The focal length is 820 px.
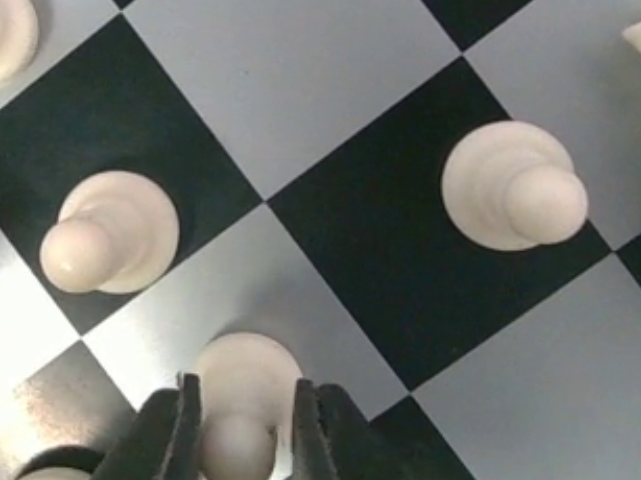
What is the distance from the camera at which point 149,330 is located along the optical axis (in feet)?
0.36

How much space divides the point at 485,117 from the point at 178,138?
40 mm

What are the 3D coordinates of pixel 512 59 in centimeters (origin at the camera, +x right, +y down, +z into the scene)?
(2.4, -2.3, 10.4)

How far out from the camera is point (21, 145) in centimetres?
10.6

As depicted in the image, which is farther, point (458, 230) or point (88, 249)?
point (458, 230)

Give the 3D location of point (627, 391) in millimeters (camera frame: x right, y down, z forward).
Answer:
(39, 19, 111)

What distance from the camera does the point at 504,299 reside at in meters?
0.11

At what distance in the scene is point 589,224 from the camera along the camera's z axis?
108 millimetres

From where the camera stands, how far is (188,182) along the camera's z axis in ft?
0.35

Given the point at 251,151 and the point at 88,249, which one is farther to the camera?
the point at 251,151

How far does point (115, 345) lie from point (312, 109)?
0.136 feet

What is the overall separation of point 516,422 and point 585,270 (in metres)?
0.02

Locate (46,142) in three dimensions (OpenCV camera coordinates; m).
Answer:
(-0.037, -0.013, 0.106)

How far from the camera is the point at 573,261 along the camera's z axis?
0.357ft

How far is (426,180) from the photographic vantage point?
0.351 ft

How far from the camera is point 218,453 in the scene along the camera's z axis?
0.296ft

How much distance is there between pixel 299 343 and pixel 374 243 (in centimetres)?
1.7

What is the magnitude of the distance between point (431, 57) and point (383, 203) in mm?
20

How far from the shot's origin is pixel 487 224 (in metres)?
0.10

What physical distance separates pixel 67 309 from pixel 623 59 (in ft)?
0.26
